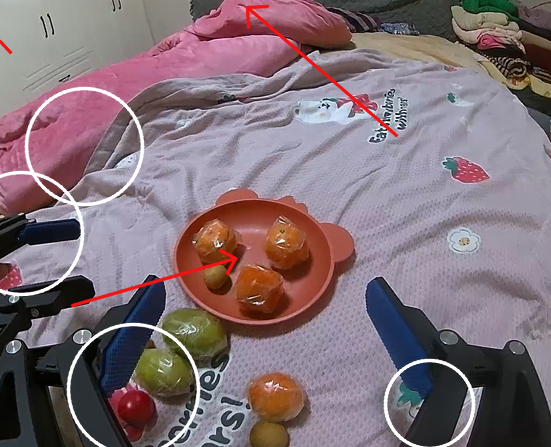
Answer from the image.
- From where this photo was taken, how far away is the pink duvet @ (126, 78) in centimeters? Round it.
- 47 cm
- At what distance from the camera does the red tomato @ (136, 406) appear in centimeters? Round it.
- 16 cm
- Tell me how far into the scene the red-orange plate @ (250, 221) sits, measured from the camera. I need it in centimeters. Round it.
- 29 cm
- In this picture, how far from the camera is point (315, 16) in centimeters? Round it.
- 78 cm
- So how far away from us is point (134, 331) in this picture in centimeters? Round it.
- 8 cm
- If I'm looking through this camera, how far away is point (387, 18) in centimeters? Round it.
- 134 cm
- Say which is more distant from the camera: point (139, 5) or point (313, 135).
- Point (139, 5)
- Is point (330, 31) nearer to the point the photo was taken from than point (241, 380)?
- No
